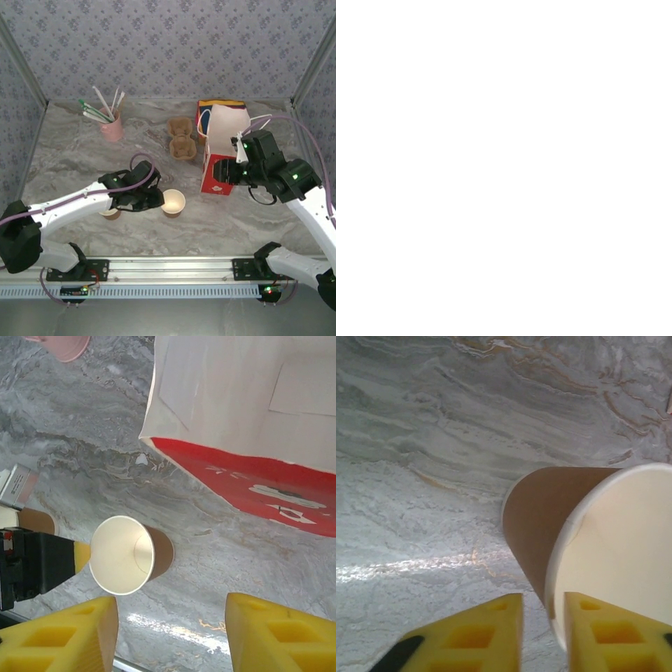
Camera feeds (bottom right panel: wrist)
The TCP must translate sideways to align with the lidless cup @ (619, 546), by 0.046 meters right.
